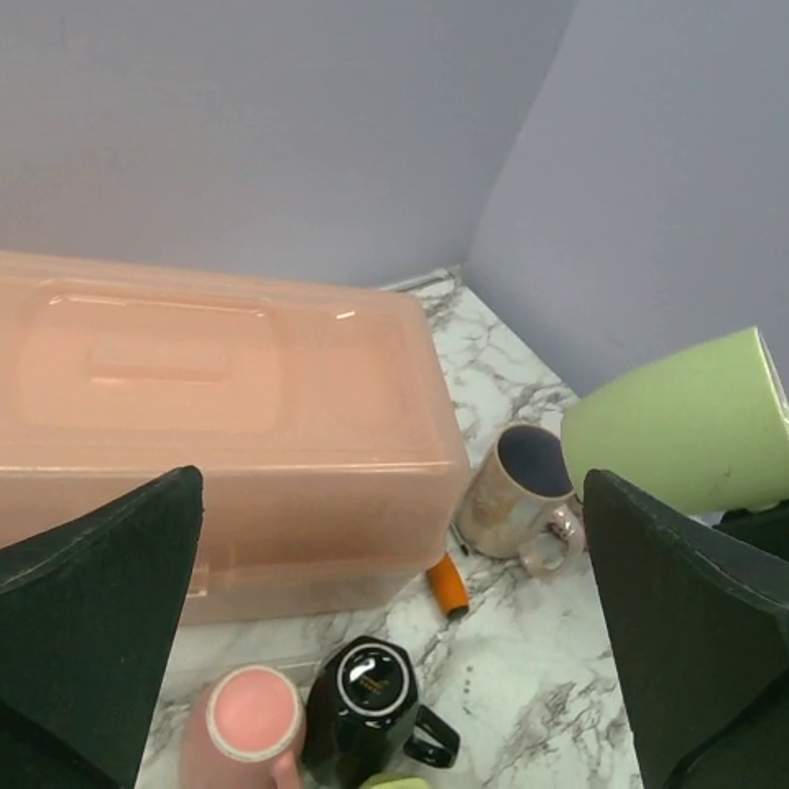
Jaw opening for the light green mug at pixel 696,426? 10.2 cm
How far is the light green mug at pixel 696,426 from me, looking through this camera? 28.6 cm
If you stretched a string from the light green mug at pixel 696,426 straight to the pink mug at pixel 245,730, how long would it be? 31.1 cm
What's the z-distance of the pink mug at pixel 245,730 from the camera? 38.5 cm
